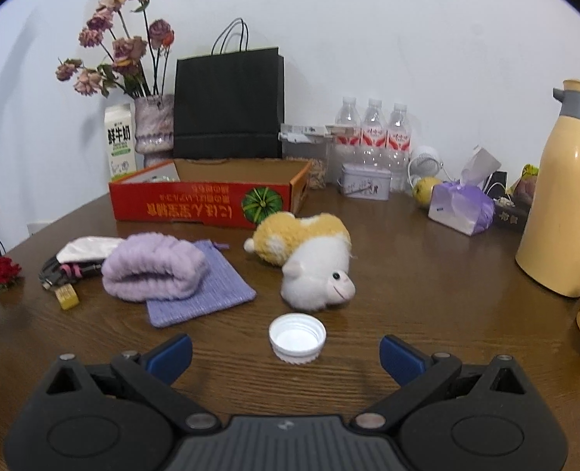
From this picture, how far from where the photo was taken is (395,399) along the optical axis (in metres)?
0.060

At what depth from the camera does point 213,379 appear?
0.581ft

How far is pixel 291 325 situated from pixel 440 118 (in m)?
0.689

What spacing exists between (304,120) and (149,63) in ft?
1.543

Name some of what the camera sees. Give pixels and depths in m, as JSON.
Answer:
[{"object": "purple knit bag", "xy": [208, 295], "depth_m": 0.261}, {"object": "plush sheep", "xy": [308, 260], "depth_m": 0.246}, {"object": "white bottle cap", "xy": [297, 336], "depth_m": 0.200}, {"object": "tissue pack", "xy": [460, 208], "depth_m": 0.455}, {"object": "tin", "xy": [365, 180], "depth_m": 0.598}, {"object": "lilac fuzzy headband", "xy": [154, 274], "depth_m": 0.248}]

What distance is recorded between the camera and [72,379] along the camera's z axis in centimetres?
6.1

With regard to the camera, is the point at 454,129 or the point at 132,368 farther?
the point at 454,129

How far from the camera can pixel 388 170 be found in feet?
2.171

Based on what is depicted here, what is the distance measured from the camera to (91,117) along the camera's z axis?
74.7 centimetres

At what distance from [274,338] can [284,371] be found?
0.082ft

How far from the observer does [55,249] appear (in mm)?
361

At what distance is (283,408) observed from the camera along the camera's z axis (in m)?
0.159

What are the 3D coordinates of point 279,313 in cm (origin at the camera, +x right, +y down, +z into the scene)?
(-0.9, 6.9, 24.7)

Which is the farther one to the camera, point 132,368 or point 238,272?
point 238,272

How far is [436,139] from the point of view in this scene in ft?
2.157

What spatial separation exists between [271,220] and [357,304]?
129mm

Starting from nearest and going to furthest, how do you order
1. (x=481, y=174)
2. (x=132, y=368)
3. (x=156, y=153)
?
(x=132, y=368) → (x=481, y=174) → (x=156, y=153)

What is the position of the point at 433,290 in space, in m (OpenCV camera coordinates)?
(0.160, 0.057, 0.288)
